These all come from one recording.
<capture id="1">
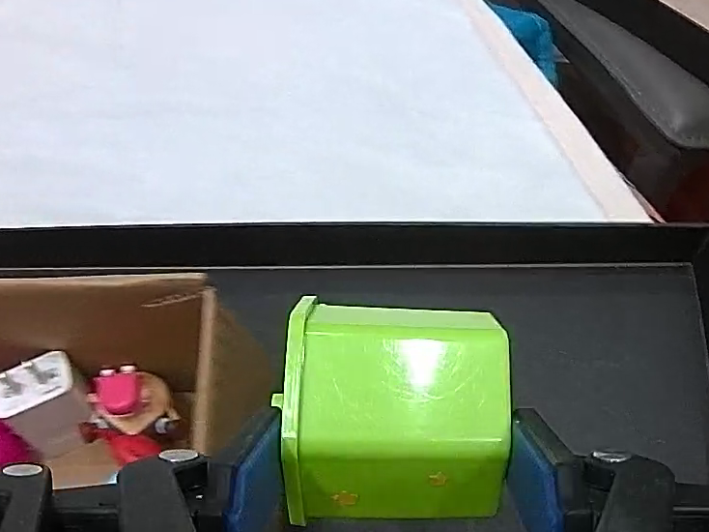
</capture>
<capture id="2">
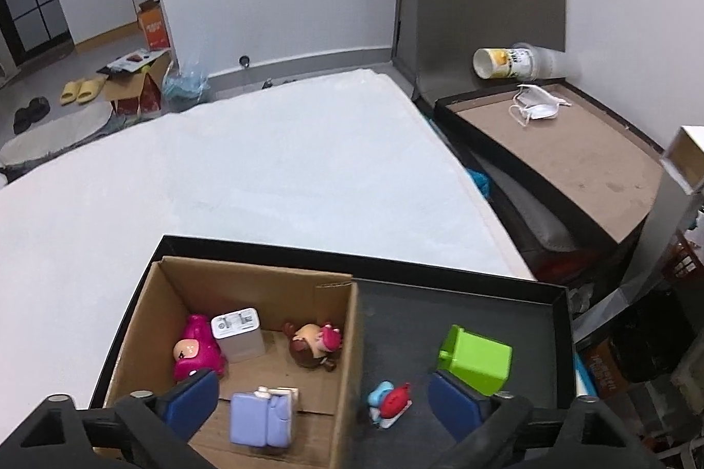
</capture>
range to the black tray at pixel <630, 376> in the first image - 11 in.
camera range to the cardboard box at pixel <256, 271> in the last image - 10 in.
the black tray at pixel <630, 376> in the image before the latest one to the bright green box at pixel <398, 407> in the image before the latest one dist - 8 in.
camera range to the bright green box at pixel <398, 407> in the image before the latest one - 5 in.
